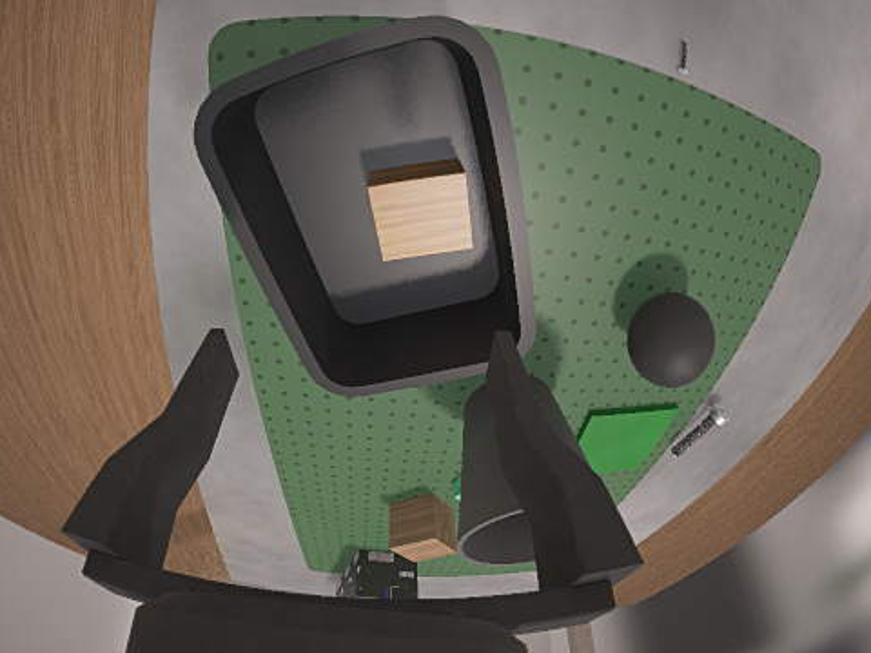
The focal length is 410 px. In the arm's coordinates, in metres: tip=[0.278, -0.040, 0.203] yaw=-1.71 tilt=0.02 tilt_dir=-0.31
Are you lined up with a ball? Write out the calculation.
Ball: pixel (670, 340)
Spot straight below the gripper: (375, 205)
Offset right in the image ≈ 0.156 m
Offset up in the image ≈ -0.046 m
Image right, in the arm's axes = (cos(yaw), sin(yaw)) = (cos(-1.71), sin(-1.71)) = (-0.139, -0.990)
Image up, in the arm's axes = (-sin(yaw), cos(yaw)) = (0.990, -0.139)
Move = offset right * image right + offset up * image up = 0.156 * (-0.139, -0.990) + (-0.046) * (0.990, -0.139) = (-0.067, -0.148) m
New position = tip + move = (0.278, -0.040) + (-0.067, -0.148) = (0.211, -0.188) m
Distance to move = sqrt((-0.067)^2 + (-0.148)^2) = 0.162 m
Lined up (within 0.02 m)? 0.162 >= 0.02, so no
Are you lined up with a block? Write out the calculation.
Block: pixel (421, 209)
Spot straight below the gripper: (375, 205)
Offset right in the image ≈ 0.020 m
Offset up in the image ≈ 0.008 m
Image right, in the arm's axes = (cos(yaw), sin(yaw)) = (cos(-1.71), sin(-1.71)) = (-0.139, -0.990)
Image up, in the arm's axes = (-sin(yaw), cos(yaw)) = (0.990, -0.139)
Move = offset right * image right + offset up * image up = 0.020 * (-0.139, -0.990) + 0.008 * (0.990, -0.139) = (0.005, -0.021) m
New position = tip + move = (0.278, -0.040) + (0.005, -0.021) = (0.283, -0.061) m
Distance to move = sqrt(0.005^2 + (-0.021)^2) = 0.022 m
Lined up (within 0.02 m)? 0.022 >= 0.02, so no
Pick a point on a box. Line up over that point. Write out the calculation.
Box: pixel (378, 577)
Spot straight below the gripper: (375, 205)
Offset right in the image ≈ -0.006 m
Offset up in the image ≈ -0.426 m
Image right, in the arm's axes = (cos(yaw), sin(yaw)) = (cos(-1.71), sin(-1.71)) = (-0.139, -0.990)
Image up, in the arm's axes = (-sin(yaw), cos(yaw)) = (0.990, -0.139)
Move = offset right * image right + offset up * image up = -0.006 * (-0.139, -0.990) + (-0.426) * (0.990, -0.139) = (-0.421, 0.065) m
New position = tip + move = (0.278, -0.040) + (-0.421, 0.065) = (-0.143, 0.025) m
Distance to move = sqrt((-0.421)^2 + 0.065^2) = 0.426 m
Lined up before moving (within 0.02 m)? 0.426 >= 0.02, so no
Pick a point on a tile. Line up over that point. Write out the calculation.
Tile: pixel (623, 436)
Spot straight below the gripper: (375, 205)
Offset right in the image ≈ 0.201 m
Offset up in the image ≈ -0.183 m
Image right, in the arm's axes = (cos(yaw), sin(yaw)) = (cos(-1.71), sin(-1.71)) = (-0.139, -0.990)
Image up, in the arm's axes = (-sin(yaw), cos(yaw)) = (0.990, -0.139)
Move = offset right * image right + offset up * image up = 0.201 * (-0.139, -0.990) + (-0.183) * (0.990, -0.139) = (-0.209, -0.174) m
New position = tip + move = (0.278, -0.040) + (-0.209, -0.174) = (0.069, -0.214) m
Distance to move = sqrt((-0.209)^2 + (-0.174)^2) = 0.272 m
Lined up before moving (within 0.02 m)? 0.272 >= 0.02, so no
